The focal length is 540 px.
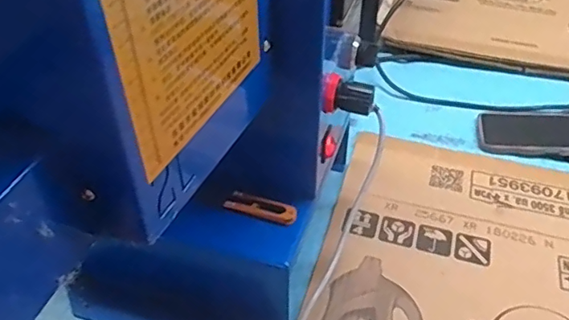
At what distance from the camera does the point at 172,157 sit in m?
0.320

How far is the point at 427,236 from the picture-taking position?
0.598 metres

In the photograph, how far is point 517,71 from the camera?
2.812 feet

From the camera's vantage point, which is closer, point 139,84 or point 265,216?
point 139,84

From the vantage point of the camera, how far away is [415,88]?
0.851 meters

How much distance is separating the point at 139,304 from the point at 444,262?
1.061 feet

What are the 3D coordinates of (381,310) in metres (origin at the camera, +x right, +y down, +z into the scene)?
(0.096, 0.150, 0.526)

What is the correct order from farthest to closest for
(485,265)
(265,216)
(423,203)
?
(423,203), (485,265), (265,216)

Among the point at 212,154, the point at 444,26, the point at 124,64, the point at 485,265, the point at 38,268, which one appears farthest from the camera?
the point at 444,26

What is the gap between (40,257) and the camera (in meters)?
0.286

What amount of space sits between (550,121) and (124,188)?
2.137ft

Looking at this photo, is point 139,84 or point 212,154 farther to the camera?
point 212,154

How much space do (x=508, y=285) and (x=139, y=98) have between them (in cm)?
44.2

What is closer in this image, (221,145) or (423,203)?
(221,145)

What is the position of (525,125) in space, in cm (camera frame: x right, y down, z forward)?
(34.6, -4.9, 75.6)

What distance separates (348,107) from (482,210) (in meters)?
0.264

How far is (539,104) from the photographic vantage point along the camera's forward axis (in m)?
0.784

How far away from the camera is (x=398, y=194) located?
0.644 meters

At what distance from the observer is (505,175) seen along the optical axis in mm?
676

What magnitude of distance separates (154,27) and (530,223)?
0.509m

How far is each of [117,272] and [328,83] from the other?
300 millimetres

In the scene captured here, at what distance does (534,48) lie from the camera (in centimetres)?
89.0

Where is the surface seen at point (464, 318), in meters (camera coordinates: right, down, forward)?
(0.177, 0.156, 0.518)
